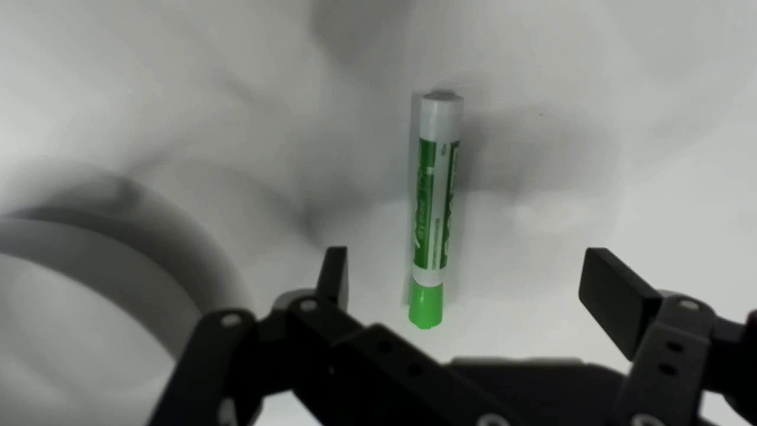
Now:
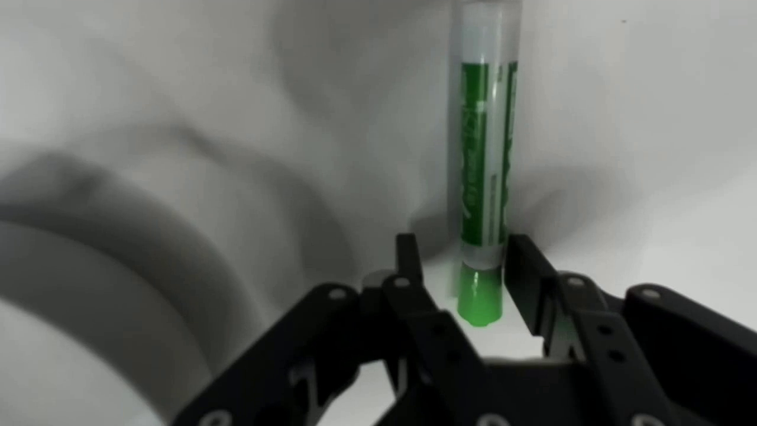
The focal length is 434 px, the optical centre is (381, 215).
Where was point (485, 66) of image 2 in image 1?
[433, 143]
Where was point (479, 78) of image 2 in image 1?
[429, 151]
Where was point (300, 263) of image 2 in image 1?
[288, 269]
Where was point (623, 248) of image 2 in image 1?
[537, 277]
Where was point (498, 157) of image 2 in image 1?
[442, 206]
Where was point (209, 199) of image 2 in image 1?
[222, 215]
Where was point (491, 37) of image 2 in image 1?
[439, 124]
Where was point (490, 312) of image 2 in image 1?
[432, 318]
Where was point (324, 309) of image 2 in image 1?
on the gripper
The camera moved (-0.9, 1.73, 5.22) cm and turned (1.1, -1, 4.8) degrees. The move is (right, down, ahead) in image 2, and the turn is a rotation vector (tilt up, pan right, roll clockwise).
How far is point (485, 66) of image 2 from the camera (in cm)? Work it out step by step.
Same point in image 1: (433, 143)
Lens distortion: small
Corrected for the turn = (433, 143) rotated by (-1.1, 1, -4.8) degrees = (435, 147)
Shift in y = 147 - 66 = 81 px
Pixels from centre = 147 - 215 = -68 px
Depth = (focal length × move down - pixels from centre × move ahead) / shift = (434 × 1.73 - (-68) × 5.22) / 81 = (750.82 - (-354.96)) / 81 = 1105.78 / 81 = 13.7 cm
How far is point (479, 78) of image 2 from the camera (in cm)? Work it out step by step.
Same point in image 1: (429, 151)
Lens distortion: small
Corrected for the turn = (429, 151) rotated by (-1.1, 1, -4.8) degrees = (431, 155)
Shift in y = 155 - 78 = 77 px
Pixels from centre = 155 - 215 = -60 px
Depth = (focal length × move down - pixels from centre × move ahead) / shift = (434 × 1.73 - (-60) × 5.22) / 77 = (750.82 - (-313.2)) / 77 = 1064.02 / 77 = 13.8 cm
